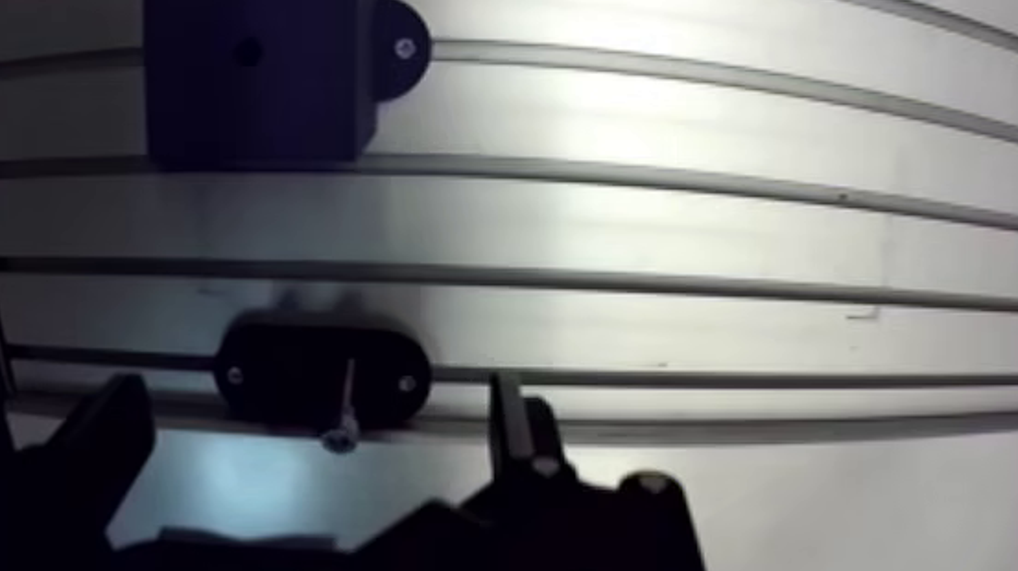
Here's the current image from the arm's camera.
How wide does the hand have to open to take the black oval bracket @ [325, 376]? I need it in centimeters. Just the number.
6.0
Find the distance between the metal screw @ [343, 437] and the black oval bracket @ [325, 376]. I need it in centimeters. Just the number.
4.4
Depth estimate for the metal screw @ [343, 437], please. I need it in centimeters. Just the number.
29.0
